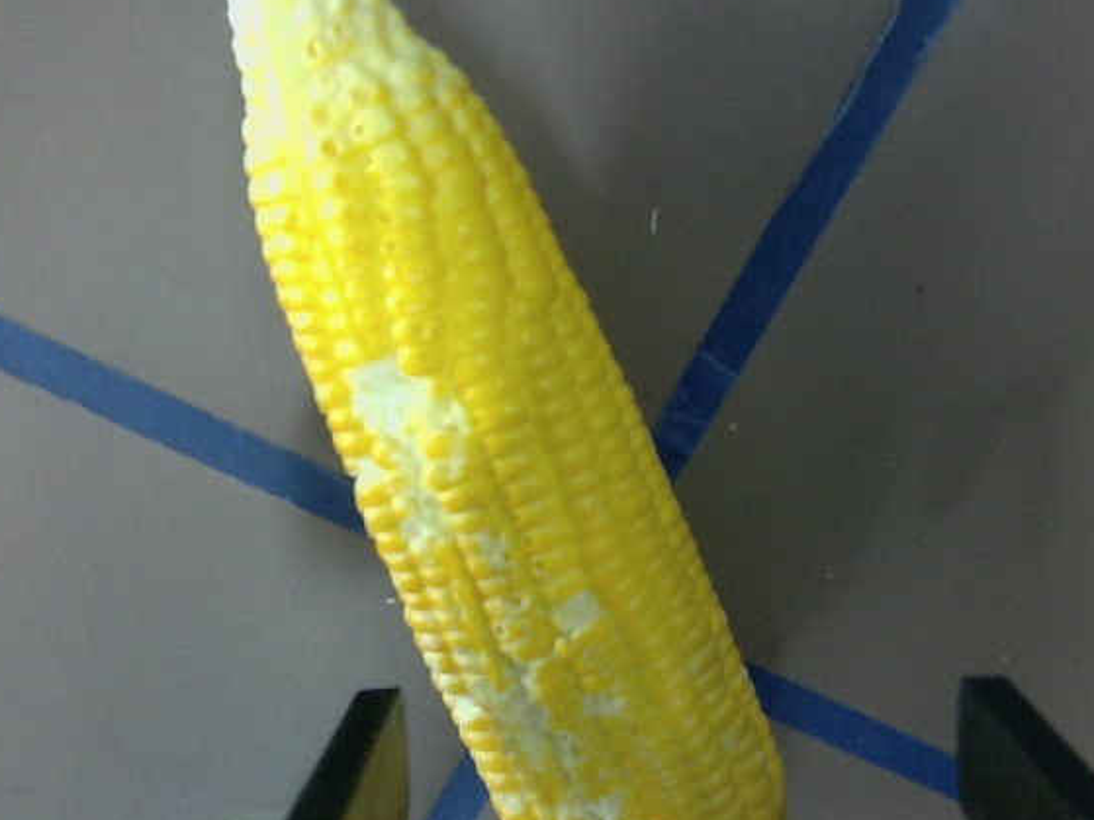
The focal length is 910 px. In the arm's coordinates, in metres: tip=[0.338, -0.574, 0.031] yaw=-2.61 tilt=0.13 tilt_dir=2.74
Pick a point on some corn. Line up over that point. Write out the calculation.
Corn: at (484, 496)
Spot straight below the gripper: (674, 704)
Gap right in the image ≈ -0.031 m
Gap up in the image ≈ 0.042 m
Image right, in the arm's axes = (cos(yaw), sin(yaw)) = (cos(-2.61), sin(-2.61)) = (-0.862, -0.507)
Image up, in the arm's axes = (-sin(yaw), cos(yaw)) = (0.507, -0.862)
Move = gap right * image right + gap up * image up = -0.031 * (-0.862, -0.507) + 0.042 * (0.507, -0.862) = (0.048, -0.020) m
New position = tip + move = (0.338, -0.574) + (0.048, -0.020) = (0.386, -0.594) m
Length of the move = sqrt(0.048^2 + (-0.020)^2) = 0.052 m
Already lined up (within 0.02 m)? 0.052 >= 0.02, so no
